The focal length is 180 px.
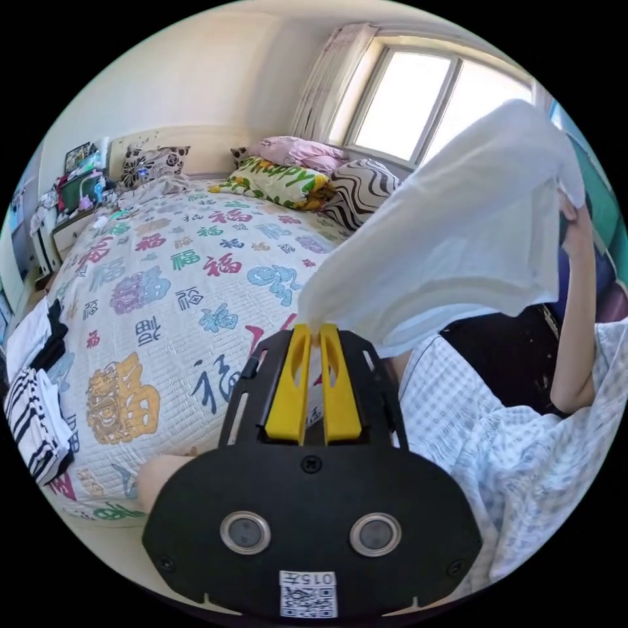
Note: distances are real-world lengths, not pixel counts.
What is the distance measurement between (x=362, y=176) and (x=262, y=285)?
0.962 meters

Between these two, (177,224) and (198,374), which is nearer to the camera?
(198,374)

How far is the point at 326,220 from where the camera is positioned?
122.1cm

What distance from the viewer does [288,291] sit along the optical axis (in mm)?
550

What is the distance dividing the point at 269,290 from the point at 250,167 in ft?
5.123

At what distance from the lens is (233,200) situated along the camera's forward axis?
104.8 cm

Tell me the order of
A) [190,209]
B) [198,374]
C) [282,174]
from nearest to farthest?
[198,374]
[190,209]
[282,174]

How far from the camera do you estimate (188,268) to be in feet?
1.621

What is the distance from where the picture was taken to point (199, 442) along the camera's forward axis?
24.6 centimetres

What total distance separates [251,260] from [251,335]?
0.312 meters

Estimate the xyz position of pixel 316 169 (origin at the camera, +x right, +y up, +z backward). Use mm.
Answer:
(-1, 1196, -1161)

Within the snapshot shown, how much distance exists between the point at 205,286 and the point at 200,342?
19.0cm

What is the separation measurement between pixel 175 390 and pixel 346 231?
1273mm

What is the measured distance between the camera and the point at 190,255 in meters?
0.536

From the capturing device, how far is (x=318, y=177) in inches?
42.97

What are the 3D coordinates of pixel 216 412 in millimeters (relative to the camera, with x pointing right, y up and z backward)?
(-184, -169, -285)

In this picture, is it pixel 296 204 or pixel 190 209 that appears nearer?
pixel 190 209

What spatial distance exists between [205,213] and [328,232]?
72.7 cm

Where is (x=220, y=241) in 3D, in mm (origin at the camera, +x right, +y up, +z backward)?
(-382, 314, -630)

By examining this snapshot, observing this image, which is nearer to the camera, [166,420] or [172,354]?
[166,420]

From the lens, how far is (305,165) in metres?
1.160

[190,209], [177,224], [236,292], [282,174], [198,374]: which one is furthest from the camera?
[282,174]

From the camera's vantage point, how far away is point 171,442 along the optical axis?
0.221 metres
